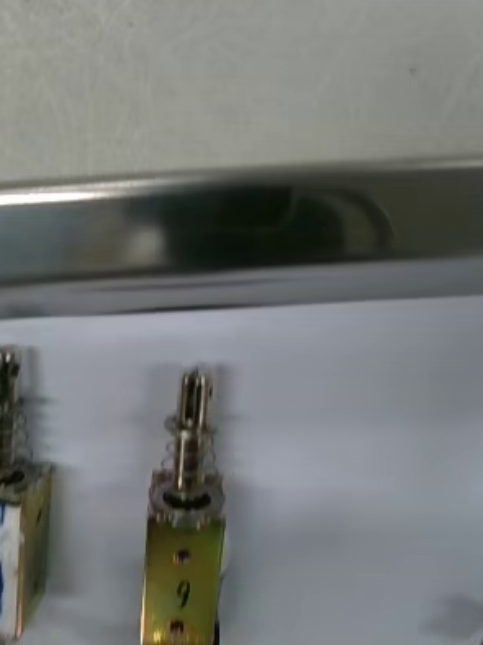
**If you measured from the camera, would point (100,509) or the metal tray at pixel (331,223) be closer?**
metal tray at pixel (331,223)

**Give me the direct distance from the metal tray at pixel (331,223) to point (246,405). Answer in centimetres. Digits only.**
4.5

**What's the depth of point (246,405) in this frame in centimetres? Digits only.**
11.4

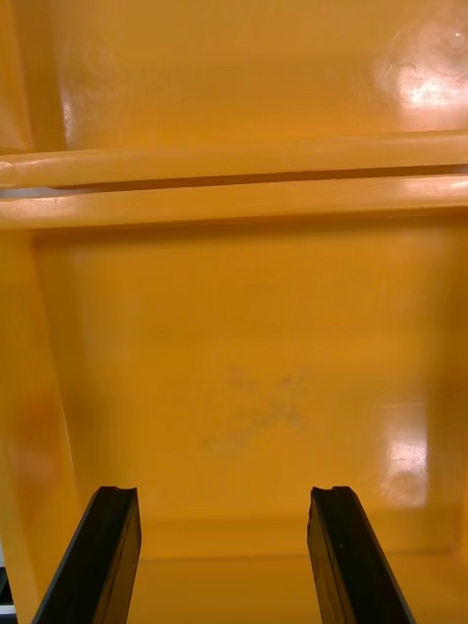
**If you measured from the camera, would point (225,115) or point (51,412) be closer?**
point (225,115)

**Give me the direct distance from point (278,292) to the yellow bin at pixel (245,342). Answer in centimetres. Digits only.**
4.1

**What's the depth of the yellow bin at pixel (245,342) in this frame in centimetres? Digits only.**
26.6

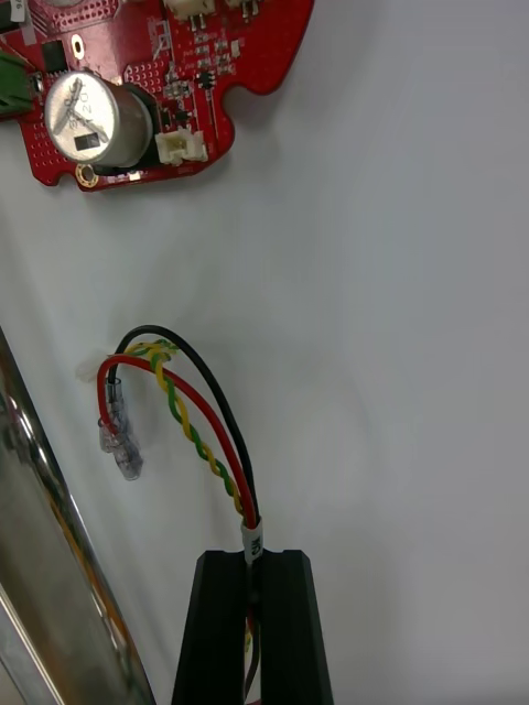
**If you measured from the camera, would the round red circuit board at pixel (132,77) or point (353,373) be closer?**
round red circuit board at pixel (132,77)

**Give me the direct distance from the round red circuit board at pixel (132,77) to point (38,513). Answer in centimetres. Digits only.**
11.6

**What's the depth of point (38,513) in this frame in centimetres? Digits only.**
12.4

